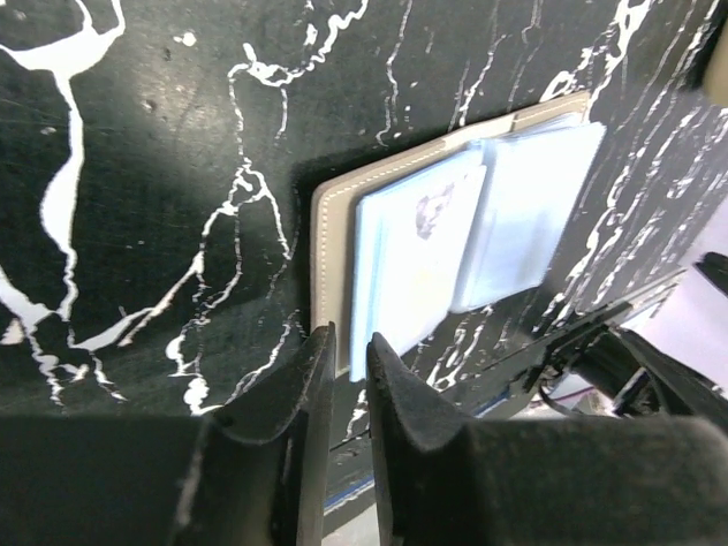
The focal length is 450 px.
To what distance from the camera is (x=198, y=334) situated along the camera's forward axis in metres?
0.148

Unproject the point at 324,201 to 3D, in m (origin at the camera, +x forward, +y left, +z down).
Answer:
(0.136, 0.012, -0.022)

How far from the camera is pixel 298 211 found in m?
0.146

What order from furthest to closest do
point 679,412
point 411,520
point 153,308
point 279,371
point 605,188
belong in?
point 605,188
point 679,412
point 153,308
point 279,371
point 411,520

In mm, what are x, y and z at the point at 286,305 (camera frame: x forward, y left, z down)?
(168, 29, 12)

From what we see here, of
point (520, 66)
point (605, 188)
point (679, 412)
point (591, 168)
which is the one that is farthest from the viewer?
point (605, 188)

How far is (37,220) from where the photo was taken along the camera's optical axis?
9.9 cm

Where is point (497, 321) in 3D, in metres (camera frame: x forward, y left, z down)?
(0.316, -0.092, 0.034)

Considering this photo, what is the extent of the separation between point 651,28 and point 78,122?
25.4 cm

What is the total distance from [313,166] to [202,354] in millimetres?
74

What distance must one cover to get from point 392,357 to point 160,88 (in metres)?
0.083

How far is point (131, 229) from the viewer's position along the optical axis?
114mm

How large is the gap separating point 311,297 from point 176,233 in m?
0.055

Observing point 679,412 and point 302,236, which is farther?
point 679,412

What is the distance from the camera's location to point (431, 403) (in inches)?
3.29

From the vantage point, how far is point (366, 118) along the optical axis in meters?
0.142

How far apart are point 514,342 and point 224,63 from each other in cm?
32.4

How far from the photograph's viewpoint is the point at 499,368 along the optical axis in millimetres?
385

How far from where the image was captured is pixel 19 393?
11.9 cm

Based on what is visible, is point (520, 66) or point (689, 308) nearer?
point (520, 66)

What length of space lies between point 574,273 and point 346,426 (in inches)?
8.98

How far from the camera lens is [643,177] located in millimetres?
341
